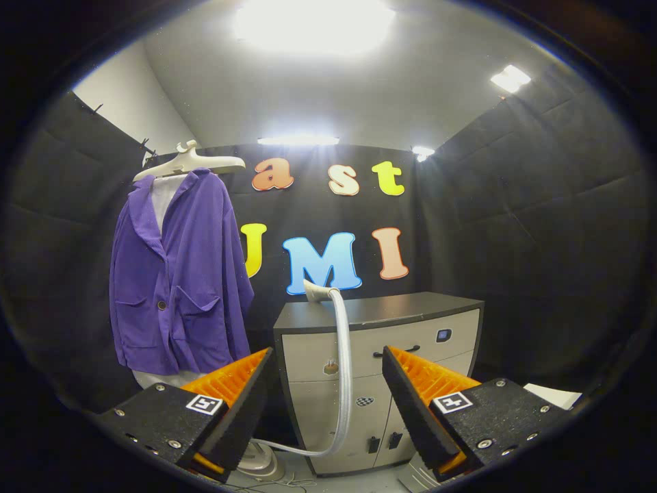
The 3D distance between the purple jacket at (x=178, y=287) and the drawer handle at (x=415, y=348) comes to 52.7 cm.
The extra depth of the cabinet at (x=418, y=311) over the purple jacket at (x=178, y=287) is 8.0 cm.
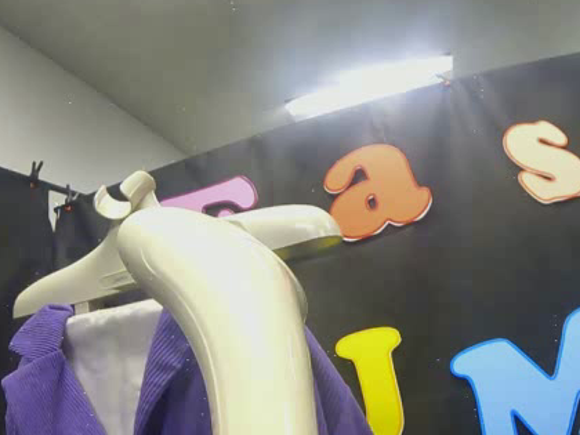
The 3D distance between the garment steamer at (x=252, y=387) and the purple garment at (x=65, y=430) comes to 28.5 cm.
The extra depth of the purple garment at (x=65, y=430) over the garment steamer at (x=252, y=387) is 18.0 cm.
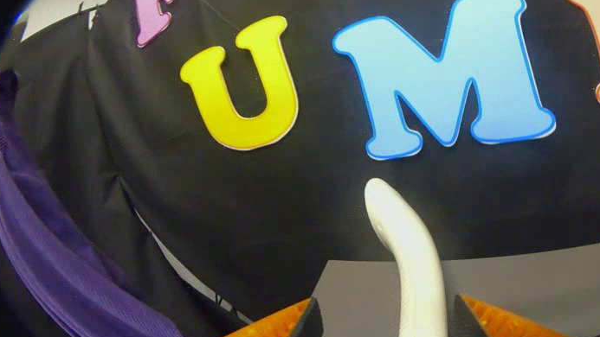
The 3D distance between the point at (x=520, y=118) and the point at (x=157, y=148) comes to 92.1 cm.
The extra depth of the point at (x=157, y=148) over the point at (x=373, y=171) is 26.0 cm.
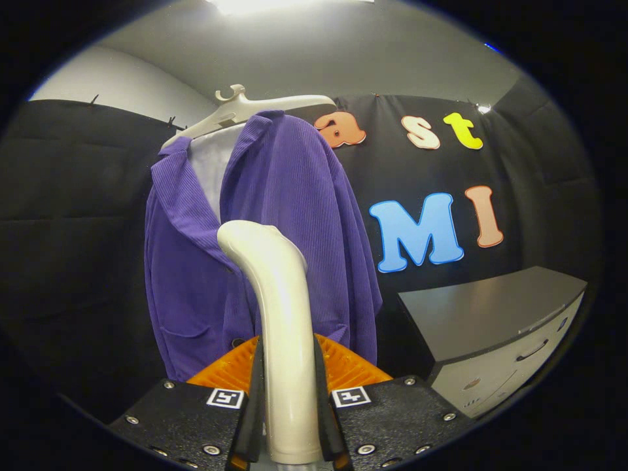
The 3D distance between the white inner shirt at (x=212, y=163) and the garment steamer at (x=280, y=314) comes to 30.3 cm.
